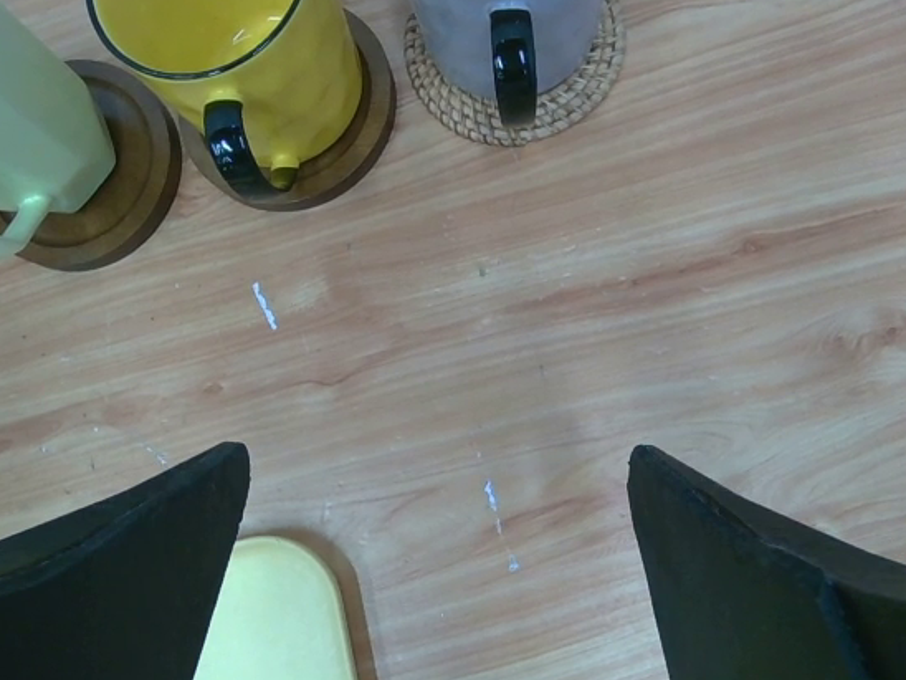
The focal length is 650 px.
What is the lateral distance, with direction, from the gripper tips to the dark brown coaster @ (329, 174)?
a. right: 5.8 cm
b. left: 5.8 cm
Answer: b
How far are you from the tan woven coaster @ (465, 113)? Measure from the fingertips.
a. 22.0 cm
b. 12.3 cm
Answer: a
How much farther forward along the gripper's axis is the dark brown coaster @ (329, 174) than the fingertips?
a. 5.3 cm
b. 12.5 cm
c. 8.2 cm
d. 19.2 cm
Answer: d
